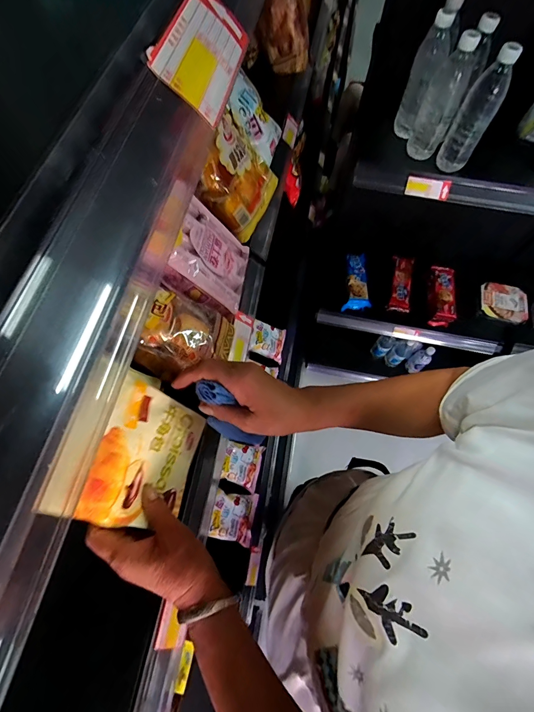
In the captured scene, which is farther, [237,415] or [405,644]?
[237,415]

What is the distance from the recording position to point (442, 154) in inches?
30.72

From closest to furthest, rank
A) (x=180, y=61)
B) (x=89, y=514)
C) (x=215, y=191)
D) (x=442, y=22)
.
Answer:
(x=180, y=61) < (x=89, y=514) < (x=215, y=191) < (x=442, y=22)

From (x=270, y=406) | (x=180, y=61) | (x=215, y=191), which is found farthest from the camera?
(x=215, y=191)

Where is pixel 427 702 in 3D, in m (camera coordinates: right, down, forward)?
(0.092, 0.200, 0.199)

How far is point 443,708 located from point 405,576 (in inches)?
2.49

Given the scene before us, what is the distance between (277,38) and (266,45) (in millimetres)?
32

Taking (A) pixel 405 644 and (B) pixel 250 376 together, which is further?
(B) pixel 250 376

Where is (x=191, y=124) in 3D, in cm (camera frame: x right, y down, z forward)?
(-3.7, -11.3, 16.4)

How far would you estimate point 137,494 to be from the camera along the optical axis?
1.176ft

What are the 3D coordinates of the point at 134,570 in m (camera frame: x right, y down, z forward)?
(-0.126, 0.202, 0.320)

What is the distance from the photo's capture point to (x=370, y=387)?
1.379ft

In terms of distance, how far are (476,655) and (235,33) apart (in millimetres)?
377

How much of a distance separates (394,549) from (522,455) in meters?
0.114

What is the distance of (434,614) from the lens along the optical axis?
0.212 metres

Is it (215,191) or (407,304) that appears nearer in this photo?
(215,191)

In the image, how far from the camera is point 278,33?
31.79 inches

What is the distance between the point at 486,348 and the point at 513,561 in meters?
1.289

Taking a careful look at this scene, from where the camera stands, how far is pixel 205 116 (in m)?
0.170

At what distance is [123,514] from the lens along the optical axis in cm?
33.9

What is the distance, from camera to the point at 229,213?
570 millimetres

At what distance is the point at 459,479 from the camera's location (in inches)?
9.22

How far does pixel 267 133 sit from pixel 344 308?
704mm
